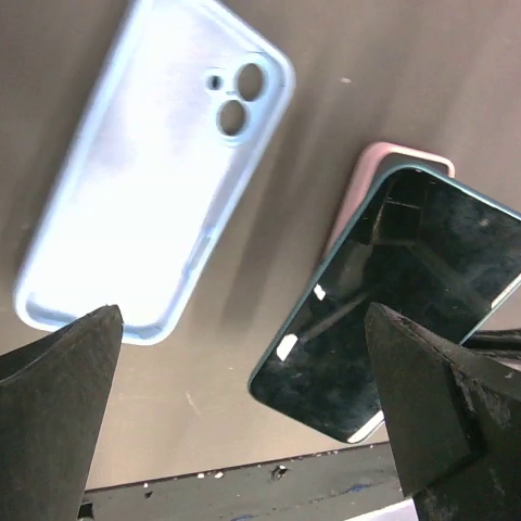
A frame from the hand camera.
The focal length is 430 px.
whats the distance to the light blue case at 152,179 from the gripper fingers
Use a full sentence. From the fingertips, the distance to the light blue case at 152,179 comes to 8.3 cm.
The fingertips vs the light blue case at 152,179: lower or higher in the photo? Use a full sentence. In the photo, the fingertips appear lower than the light blue case at 152,179.
